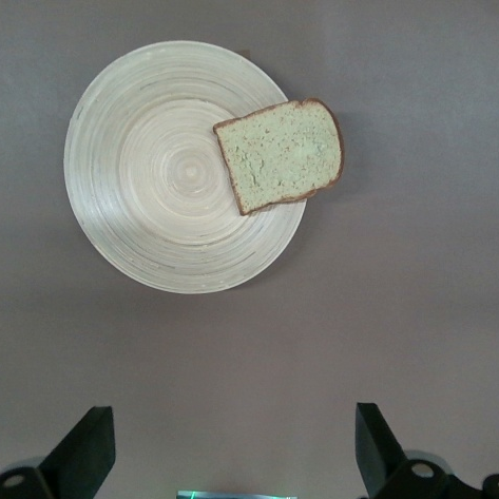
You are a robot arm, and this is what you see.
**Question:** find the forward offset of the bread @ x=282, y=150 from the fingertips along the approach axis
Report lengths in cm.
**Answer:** 32.6 cm

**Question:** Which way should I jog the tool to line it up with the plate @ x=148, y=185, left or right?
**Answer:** left

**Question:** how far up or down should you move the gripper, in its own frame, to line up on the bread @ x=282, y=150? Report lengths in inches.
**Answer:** 6.3 in up

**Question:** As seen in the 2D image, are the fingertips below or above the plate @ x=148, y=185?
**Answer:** below

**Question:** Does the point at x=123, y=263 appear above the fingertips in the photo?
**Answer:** yes

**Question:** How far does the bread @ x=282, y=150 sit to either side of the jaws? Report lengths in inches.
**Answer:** 1.3 in to the right

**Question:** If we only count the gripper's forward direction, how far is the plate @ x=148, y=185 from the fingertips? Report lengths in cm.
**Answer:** 37.7 cm

